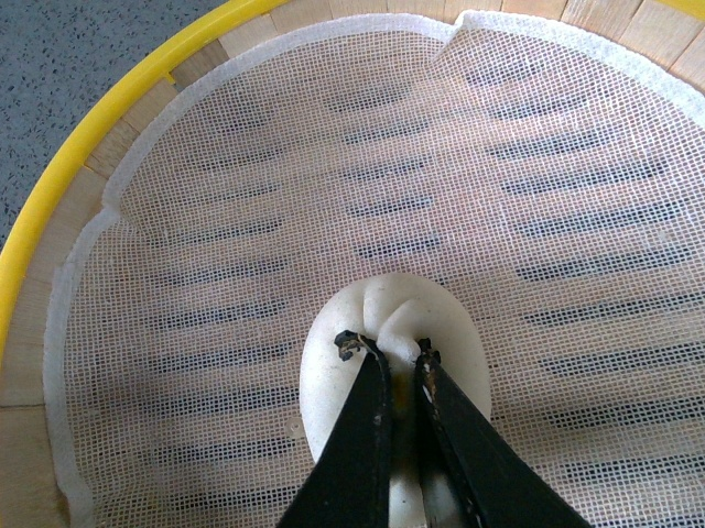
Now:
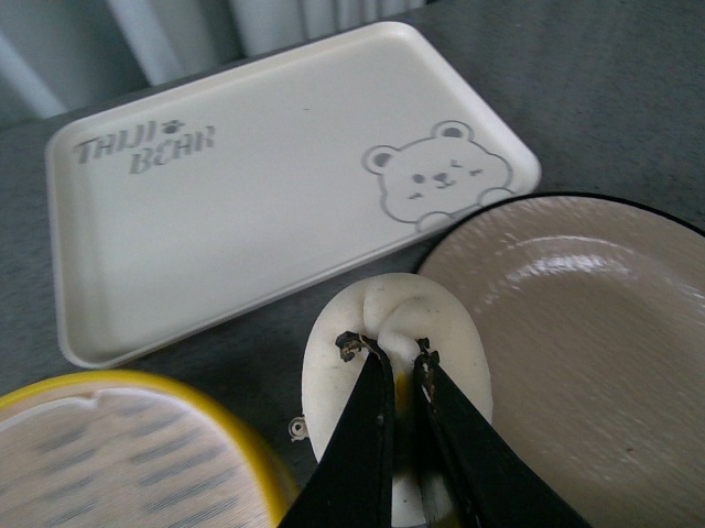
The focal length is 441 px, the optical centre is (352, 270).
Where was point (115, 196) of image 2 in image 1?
out of view
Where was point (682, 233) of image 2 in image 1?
out of view
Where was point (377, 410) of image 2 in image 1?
on the gripper
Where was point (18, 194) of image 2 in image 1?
out of view
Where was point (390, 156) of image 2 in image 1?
out of view
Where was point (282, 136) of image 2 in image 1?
out of view
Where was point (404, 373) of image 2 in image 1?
moved
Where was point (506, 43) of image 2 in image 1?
out of view
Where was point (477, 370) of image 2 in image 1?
on the gripper
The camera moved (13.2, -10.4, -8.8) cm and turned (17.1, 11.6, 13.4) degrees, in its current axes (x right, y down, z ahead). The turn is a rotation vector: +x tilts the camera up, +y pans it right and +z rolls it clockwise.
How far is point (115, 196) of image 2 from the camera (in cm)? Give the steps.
Match in image 1: out of view, so can't triangulate
Estimated depth ≈ 38.8 cm
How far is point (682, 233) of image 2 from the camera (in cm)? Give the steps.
Match in image 1: out of view, so can't triangulate
Estimated depth ≈ 26.5 cm
